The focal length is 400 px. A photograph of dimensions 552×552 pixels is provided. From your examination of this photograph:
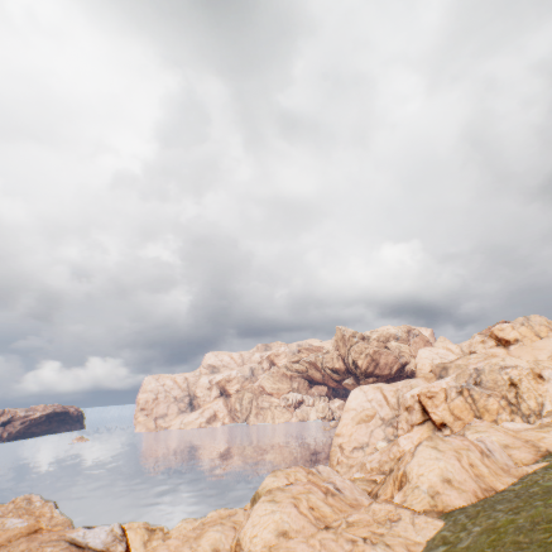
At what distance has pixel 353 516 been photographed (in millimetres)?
26535

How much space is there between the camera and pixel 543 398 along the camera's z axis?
6711 centimetres

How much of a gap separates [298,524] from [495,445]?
2663 centimetres

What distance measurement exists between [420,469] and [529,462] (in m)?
18.0

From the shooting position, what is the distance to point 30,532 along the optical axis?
37.6 metres

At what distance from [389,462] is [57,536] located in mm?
59521

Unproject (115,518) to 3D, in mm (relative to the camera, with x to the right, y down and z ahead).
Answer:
(-28327, 44089, 72385)

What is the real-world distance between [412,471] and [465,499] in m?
4.89

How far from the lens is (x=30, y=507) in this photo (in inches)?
2349

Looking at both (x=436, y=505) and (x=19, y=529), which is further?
(x=19, y=529)

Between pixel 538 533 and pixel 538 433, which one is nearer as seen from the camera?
pixel 538 533

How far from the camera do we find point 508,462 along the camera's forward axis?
128 feet

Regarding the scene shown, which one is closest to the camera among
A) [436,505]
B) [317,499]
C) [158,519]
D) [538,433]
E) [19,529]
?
[436,505]

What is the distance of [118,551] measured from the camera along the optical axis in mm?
31833

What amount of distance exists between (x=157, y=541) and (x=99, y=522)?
25.5 m

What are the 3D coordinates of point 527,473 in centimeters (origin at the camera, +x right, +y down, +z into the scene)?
(2511, 1981, 3635)

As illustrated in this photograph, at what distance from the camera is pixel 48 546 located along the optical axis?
99.7 feet

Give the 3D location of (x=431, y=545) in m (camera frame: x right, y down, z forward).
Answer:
(9.85, 17.11, 23.27)

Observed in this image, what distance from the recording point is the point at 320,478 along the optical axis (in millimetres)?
58558

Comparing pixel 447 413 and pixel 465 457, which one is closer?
pixel 465 457

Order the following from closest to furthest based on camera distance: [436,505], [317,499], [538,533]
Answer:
[538,533]
[436,505]
[317,499]

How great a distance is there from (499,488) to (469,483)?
3.29m

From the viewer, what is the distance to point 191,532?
139ft
